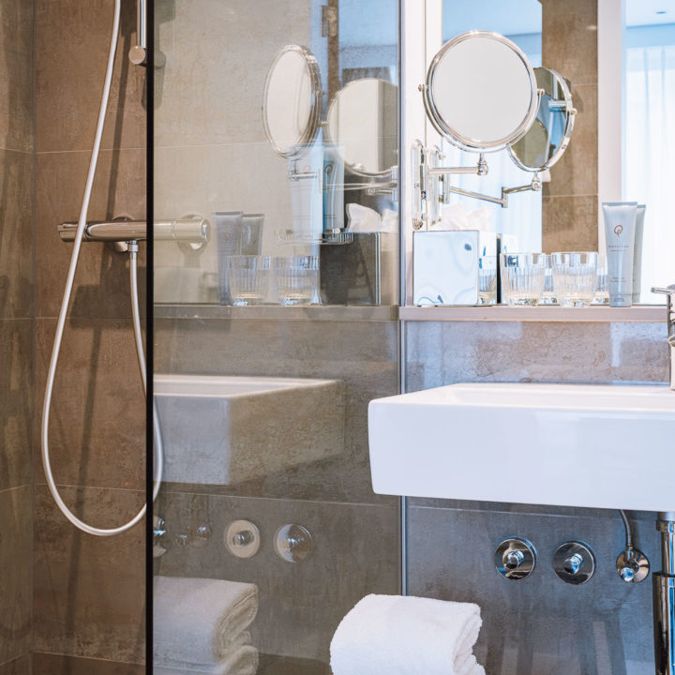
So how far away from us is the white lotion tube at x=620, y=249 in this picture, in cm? Roughly 220.6 cm.
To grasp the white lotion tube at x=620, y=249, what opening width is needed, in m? My estimate is 0.044 m.
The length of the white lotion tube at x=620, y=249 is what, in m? About 0.170 m.
